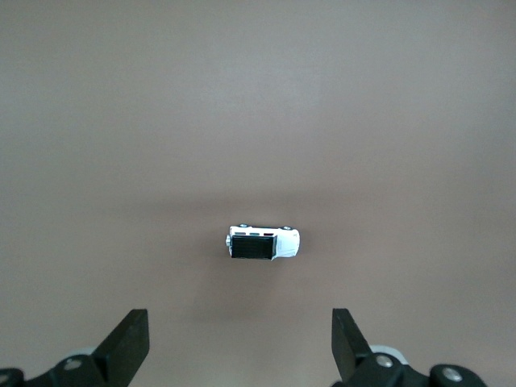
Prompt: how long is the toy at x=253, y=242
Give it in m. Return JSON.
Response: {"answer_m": 0.130}

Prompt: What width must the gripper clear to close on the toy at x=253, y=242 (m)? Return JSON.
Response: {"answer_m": 0.056}

